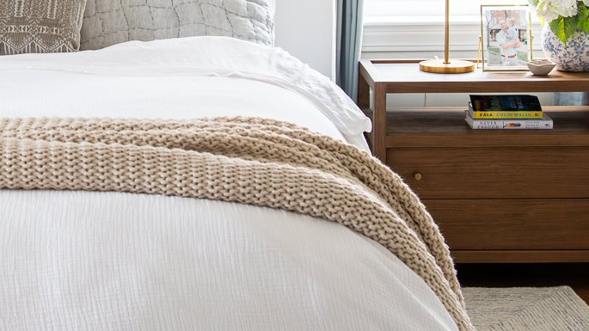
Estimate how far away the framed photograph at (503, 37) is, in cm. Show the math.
Edge pixels: (506, 4), (506, 68)
Physical span ≈ 20.1 cm
Span in the image = 68 - 4 = 64 px
Focal length ≈ 1150 px
Depth = focal length * physical span / span in the image = 1150 * 20.1 / 64 = 361.2 cm
